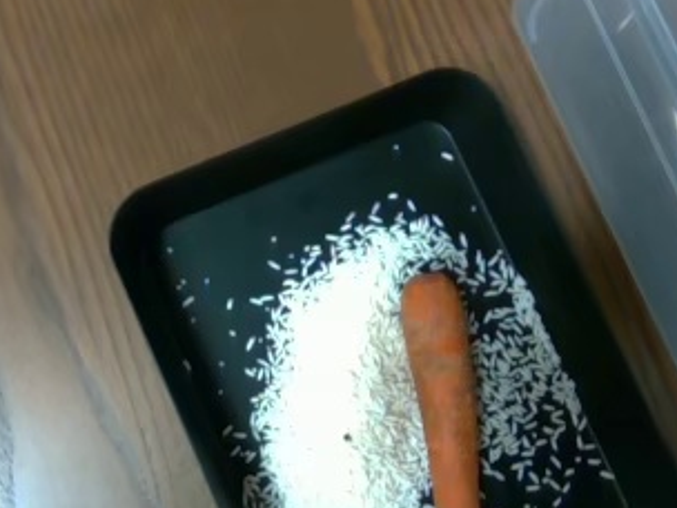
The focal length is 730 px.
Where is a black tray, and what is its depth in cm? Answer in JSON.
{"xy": [252, 206], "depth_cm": 35.3}
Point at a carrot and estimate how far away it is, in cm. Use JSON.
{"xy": [435, 319], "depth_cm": 32.5}
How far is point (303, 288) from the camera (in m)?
0.349
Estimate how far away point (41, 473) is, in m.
0.336
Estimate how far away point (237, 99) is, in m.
0.363
